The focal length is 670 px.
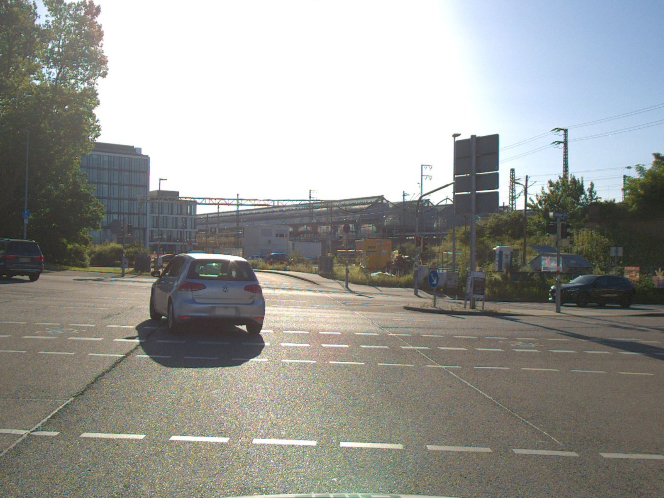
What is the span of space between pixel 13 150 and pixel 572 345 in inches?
1725

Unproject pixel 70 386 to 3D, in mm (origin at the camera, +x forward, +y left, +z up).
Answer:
(7216, 2841, -1433)

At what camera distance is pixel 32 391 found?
6.99 meters

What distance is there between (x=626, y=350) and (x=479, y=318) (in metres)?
7.08

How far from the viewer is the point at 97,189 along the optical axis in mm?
55303

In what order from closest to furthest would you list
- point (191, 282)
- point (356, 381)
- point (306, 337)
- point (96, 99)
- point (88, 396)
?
point (88, 396) < point (356, 381) < point (191, 282) < point (306, 337) < point (96, 99)

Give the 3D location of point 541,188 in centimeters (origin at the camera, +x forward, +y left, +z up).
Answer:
(6810, -2113, 581)

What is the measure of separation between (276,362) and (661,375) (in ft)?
17.7

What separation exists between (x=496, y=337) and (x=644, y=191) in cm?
3933

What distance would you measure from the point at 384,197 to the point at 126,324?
39548mm

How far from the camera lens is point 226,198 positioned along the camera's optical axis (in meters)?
50.7

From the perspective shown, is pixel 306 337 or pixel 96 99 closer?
pixel 306 337

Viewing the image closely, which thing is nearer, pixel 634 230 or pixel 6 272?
pixel 6 272

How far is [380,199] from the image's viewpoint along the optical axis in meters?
51.8

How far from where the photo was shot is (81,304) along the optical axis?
58.7 ft

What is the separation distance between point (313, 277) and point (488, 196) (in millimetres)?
25224

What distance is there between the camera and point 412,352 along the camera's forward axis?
10929 mm

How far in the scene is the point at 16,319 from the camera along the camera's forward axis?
13774 mm

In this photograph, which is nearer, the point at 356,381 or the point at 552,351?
the point at 356,381

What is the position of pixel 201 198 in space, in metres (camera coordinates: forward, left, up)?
(50.35, 9.91, 3.62)

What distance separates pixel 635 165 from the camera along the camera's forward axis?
47851 millimetres

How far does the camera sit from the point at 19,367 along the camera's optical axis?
8214 millimetres

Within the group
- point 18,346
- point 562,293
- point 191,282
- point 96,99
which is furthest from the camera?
point 96,99
